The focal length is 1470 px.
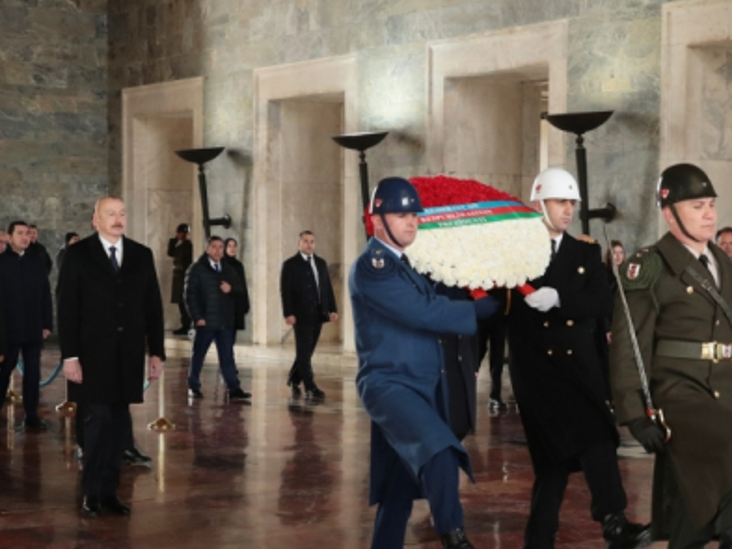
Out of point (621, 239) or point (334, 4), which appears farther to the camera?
point (334, 4)

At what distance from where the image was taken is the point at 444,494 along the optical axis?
510 cm

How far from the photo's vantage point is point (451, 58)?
618 inches

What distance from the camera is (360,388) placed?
528 centimetres

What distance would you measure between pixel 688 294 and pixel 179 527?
321 centimetres

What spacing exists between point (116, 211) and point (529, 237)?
3165mm

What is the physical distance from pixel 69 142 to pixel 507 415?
1097cm

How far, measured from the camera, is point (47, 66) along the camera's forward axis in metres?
20.6

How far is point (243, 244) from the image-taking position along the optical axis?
1884 cm

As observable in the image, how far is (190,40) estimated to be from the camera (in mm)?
19538

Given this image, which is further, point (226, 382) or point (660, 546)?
point (226, 382)

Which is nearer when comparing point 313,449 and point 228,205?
point 313,449

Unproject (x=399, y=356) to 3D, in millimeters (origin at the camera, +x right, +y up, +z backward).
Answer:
(118, -289, -5188)

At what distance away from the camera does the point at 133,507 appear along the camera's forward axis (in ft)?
25.1

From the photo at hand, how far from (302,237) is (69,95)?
8.43 m

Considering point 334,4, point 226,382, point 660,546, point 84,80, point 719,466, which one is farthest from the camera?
point 84,80

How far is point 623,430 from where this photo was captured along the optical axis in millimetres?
11079

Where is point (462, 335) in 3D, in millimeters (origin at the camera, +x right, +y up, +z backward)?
(348, -221, -5300)

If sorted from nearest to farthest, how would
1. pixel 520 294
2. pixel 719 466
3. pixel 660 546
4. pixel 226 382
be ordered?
pixel 719 466, pixel 520 294, pixel 660 546, pixel 226 382

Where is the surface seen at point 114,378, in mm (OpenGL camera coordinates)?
(-1292, -536, -7532)

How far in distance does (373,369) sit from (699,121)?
350 inches

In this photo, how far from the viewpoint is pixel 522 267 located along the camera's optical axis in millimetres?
5047

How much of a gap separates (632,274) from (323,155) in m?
14.2
